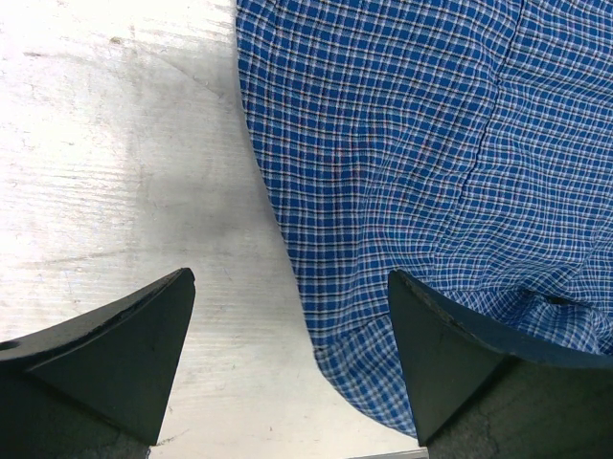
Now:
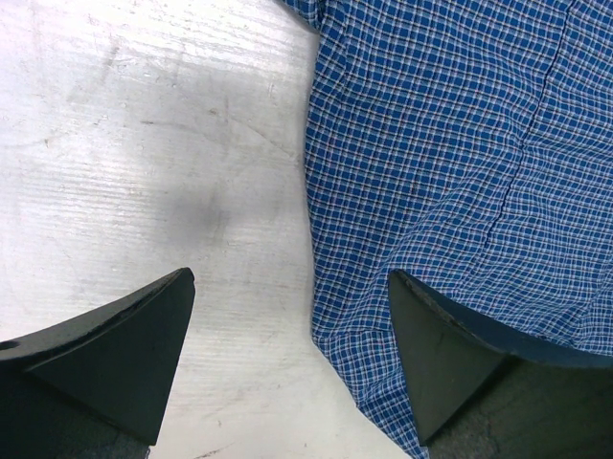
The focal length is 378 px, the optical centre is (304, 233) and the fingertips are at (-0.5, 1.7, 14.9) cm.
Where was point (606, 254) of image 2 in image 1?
[599, 209]
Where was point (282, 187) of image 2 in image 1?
[213, 136]
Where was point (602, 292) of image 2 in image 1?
[594, 252]
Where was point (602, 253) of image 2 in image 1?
[595, 208]
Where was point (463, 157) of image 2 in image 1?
[423, 92]
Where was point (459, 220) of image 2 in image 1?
[427, 171]
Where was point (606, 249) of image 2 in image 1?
[599, 202]
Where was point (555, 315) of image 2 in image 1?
[543, 273]
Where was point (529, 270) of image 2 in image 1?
[513, 228]
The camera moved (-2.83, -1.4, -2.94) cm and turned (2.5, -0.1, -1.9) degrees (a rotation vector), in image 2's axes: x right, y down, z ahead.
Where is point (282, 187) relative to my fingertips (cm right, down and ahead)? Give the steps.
Same point in image 1: (213, 136)
Lens distortion: small
Without the rotation = (213, 136) rotated by (-2.5, 0.1, 1.9) degrees = (218, 151)
Parallax in x = 218 - 282 = -64 px
Pixels from centre = 218 - 304 = -86 px
Depth = (focal length · move right - pixels from centre · move ahead) / parallax = (378 · (-2.83) - (-86) · (-2.94)) / (-64) = (-1069.74 - 252.84) / (-64) = -1322.58 / (-64) = 20.7 cm
Right of the camera = (x - centre x) · depth / focal length = (282 - 304) · 20.7 / 378 = -1.2 cm
Down from the camera = (y - centre y) · depth / focal length = (187 - 233) · 20.7 / 378 = -2.5 cm
Offset = (right, down, depth) - fingertips = (-1.2, -2.5, 20.7) - (-0.5, 1.7, 14.9) = (-0.7, -4.2, 5.8) cm
Between the fingers? no
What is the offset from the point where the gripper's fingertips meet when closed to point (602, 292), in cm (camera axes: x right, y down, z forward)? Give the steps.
Same point in image 1: (594, 252)
Lens distortion: small
Without the rotation = (594, 252) rotated by (-2.5, 0.1, 1.9) degrees = (595, 278)
Parallax in y = 278 - 292 = -14 px
Pixels from centre = 278 - 233 = 45 px
Depth = (focal length · move down - pixels from centre · move ahead) / parallax = (378 · (-1.4) - 45 · (-2.94)) / (-14) = (-529.2 - (-132.3)) / (-14) = -396.9 / (-14) = 28.3 cm
Right of the camera ≈ 22.7 cm
Down from the camera ≈ 4.5 cm
Offset = (right, down, depth) - fingertips = (22.7, 4.5, 28.3) - (-0.5, 1.7, 14.9) = (23.2, 2.8, 13.4) cm
Between the fingers? no
